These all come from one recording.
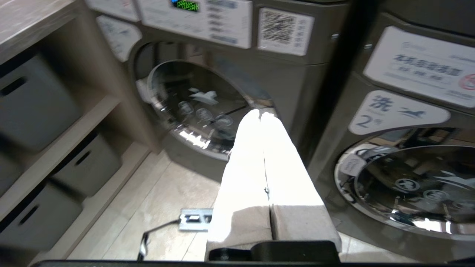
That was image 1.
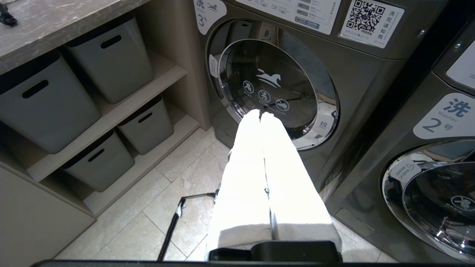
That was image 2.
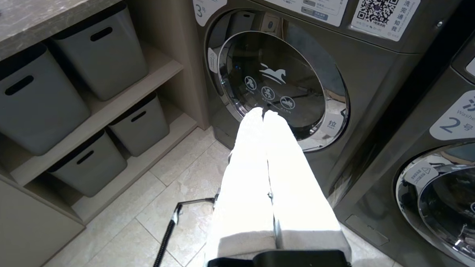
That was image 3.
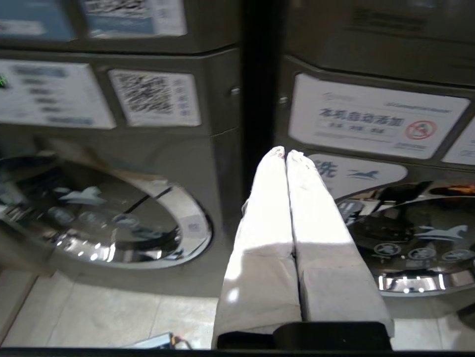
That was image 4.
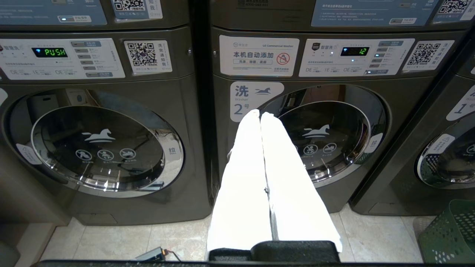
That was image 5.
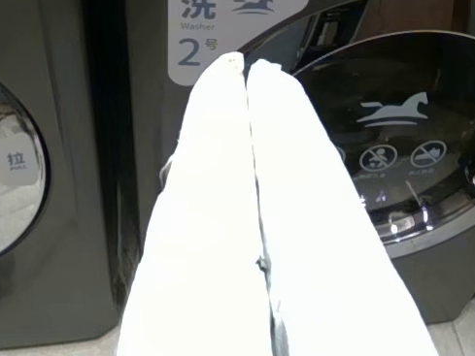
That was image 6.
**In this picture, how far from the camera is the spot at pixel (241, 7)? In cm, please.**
67.3 centimetres.

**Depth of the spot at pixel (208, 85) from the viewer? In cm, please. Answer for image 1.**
72.6 centimetres.

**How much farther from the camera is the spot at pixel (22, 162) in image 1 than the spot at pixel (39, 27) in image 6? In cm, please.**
17.0 centimetres.

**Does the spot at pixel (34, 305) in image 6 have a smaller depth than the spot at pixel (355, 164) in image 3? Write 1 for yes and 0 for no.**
0

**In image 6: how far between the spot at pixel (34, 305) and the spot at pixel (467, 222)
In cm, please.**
75.0 centimetres.

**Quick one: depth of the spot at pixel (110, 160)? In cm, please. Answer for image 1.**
121.9 centimetres.

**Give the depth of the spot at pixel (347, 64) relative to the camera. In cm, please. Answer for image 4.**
33.4 centimetres.

